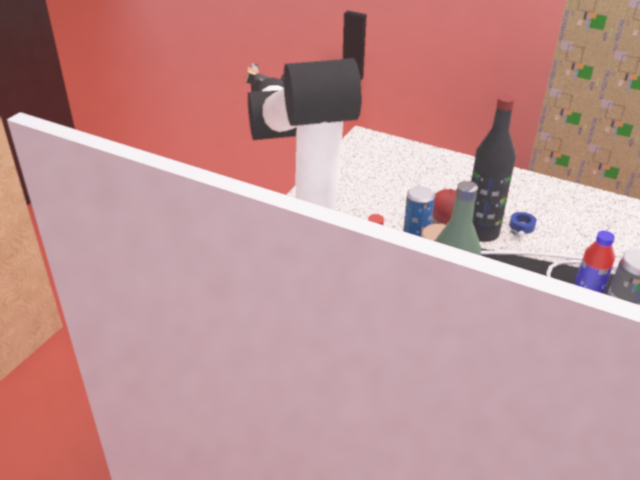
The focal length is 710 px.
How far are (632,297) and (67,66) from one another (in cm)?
323.1

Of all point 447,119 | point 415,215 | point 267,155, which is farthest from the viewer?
point 447,119

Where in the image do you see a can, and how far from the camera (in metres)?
(418, 210), 1.335 metres

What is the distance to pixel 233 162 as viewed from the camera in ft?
9.74

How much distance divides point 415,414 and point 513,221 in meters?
0.78

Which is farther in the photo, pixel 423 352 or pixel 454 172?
pixel 454 172

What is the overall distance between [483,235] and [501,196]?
9.5 centimetres

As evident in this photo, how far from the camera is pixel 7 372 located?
204.3 centimetres

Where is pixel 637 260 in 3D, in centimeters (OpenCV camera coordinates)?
(53.7, 3.5, 120.9)

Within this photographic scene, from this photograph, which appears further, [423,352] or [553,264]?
[553,264]

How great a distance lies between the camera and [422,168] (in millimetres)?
1659

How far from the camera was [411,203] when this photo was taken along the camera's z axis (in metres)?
1.33

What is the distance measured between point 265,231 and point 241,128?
2522 millimetres

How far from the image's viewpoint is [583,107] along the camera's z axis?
225.7 centimetres

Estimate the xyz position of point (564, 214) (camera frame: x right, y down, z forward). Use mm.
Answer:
(520, -54, 1520)

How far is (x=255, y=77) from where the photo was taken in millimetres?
1385

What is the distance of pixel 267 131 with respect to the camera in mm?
1230

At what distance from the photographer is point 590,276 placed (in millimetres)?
1265
